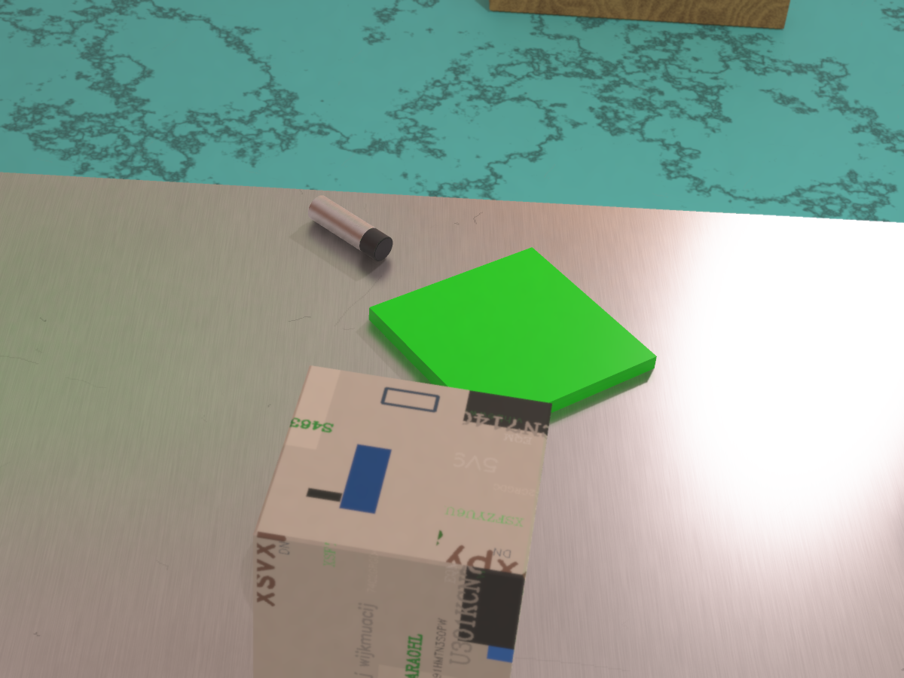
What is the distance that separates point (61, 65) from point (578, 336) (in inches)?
59.25

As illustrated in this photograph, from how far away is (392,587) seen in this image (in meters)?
0.445

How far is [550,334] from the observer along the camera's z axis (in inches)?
32.62

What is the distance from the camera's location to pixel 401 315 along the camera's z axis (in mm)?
831

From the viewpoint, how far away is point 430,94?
86.28 inches

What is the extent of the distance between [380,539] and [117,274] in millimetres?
445

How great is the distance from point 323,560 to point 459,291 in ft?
1.367

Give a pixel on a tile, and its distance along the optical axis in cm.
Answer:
(513, 334), 82.7 cm

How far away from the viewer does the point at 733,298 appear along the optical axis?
875 mm

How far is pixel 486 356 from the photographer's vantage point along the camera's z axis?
81.2 centimetres

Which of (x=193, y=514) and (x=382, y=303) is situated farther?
(x=382, y=303)

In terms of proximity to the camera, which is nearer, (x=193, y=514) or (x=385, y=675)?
(x=385, y=675)

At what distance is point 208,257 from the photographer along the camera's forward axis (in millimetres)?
868

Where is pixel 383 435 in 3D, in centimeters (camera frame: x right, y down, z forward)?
(-1.9, 2.7, 47.2)

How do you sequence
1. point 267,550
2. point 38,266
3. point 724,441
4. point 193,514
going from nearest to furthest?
point 267,550
point 193,514
point 724,441
point 38,266

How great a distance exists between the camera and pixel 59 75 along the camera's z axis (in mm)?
2159

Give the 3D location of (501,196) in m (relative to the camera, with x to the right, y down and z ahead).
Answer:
(0.060, -0.172, 2.026)

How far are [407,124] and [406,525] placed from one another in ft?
5.632
